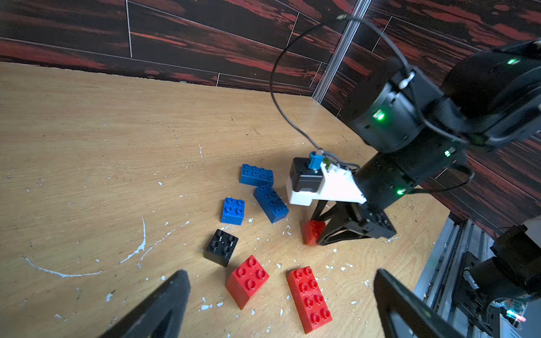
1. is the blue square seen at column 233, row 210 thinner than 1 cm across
no
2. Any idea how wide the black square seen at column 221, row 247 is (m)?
0.032 m
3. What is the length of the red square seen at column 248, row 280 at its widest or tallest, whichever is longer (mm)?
47 mm
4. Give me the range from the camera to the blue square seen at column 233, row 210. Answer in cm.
28.3 cm
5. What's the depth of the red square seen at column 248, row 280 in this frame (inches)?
8.1 in
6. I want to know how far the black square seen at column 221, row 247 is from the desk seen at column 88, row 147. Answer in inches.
10.1 in
